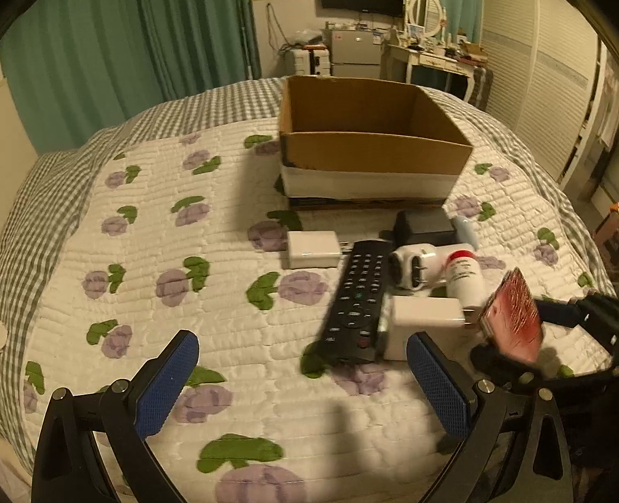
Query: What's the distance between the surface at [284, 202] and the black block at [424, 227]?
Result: 17 cm
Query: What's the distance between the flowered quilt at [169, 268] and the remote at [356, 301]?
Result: 21 cm
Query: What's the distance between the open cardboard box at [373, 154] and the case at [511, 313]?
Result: 19 cm
